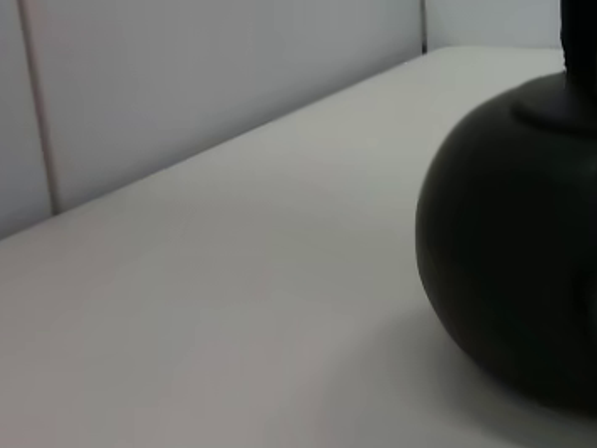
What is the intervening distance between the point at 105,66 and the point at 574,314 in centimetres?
33.5

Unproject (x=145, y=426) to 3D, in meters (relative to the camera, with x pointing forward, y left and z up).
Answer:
(0.323, 0.047, -0.062)

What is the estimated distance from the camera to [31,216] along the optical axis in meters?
0.509

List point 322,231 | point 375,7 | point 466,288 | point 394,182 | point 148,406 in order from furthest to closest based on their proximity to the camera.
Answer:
point 375,7 > point 394,182 > point 322,231 > point 148,406 > point 466,288

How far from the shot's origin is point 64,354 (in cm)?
37.6

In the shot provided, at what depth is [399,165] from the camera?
0.548 m

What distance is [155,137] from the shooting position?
57.5 centimetres

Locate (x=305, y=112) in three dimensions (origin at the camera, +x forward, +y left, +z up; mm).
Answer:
(667, -4, 73)

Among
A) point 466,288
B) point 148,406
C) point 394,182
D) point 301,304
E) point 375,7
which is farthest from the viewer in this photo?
point 375,7

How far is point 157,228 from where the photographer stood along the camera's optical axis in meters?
0.488

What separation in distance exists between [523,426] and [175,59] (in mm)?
344

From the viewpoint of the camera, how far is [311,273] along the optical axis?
1.386ft

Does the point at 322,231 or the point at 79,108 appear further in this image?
the point at 79,108

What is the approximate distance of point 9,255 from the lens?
0.475 m

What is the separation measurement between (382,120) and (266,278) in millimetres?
241

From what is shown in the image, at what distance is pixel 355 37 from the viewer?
73.7 centimetres

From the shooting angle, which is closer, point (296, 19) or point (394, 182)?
point (394, 182)

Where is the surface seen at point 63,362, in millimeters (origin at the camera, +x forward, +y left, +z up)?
(369, 82, -48)

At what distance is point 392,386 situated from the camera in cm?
33.1

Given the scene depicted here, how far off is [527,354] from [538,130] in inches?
2.48

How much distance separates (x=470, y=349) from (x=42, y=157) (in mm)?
275

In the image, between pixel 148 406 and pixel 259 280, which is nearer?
pixel 148 406

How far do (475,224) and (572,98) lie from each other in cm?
5.1
